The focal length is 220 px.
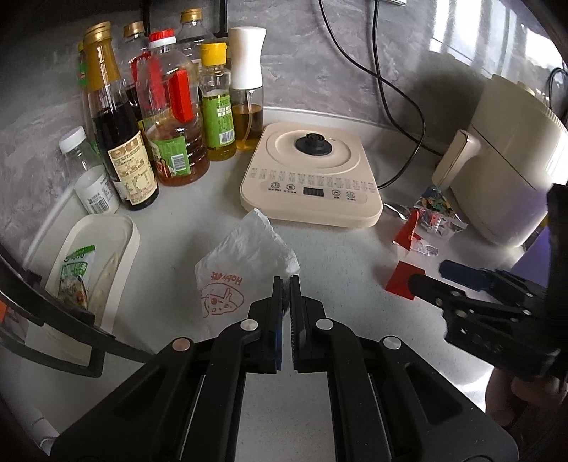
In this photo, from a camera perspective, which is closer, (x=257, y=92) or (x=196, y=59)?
(x=196, y=59)

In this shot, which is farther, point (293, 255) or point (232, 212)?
point (232, 212)

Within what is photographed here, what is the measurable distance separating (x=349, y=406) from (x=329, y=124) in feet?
1.340

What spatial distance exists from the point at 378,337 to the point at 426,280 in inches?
2.85

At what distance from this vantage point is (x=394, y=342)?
2.55 inches

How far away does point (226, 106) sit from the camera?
26.9 centimetres

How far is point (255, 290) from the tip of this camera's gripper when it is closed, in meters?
0.020

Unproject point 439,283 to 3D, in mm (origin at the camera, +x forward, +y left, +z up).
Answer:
(127, -115, -40)

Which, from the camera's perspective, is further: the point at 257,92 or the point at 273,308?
the point at 257,92

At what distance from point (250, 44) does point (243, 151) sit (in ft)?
0.594

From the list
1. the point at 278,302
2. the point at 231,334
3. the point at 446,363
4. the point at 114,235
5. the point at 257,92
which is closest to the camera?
the point at 231,334

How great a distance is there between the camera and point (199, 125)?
0.255 metres

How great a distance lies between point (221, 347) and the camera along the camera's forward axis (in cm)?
6.6

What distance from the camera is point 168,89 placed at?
0.189 m

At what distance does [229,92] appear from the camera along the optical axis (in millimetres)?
276

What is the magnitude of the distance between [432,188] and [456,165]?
76 mm

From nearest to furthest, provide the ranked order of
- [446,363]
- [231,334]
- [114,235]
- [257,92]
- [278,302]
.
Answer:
1. [231,334]
2. [278,302]
3. [446,363]
4. [114,235]
5. [257,92]

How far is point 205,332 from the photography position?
0.167 meters

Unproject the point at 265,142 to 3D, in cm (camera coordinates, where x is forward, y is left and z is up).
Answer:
(31.7, 2.8, 13.2)

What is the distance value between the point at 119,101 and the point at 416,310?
0.391 metres

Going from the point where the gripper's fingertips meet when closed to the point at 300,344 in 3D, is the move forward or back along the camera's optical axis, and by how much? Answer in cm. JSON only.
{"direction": "back", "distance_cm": 5.9}

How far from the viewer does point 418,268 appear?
0.183m

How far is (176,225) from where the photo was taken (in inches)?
9.49

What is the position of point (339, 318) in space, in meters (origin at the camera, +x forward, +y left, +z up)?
(0.184, -0.051, -0.083)

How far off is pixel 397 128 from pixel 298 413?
17.88 inches

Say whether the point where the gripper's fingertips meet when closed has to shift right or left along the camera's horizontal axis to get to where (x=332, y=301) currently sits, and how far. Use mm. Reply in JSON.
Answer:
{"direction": "right", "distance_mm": 46}

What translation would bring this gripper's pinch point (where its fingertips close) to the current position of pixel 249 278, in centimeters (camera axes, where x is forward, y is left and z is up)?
(1.0, 2.2, 0.2)
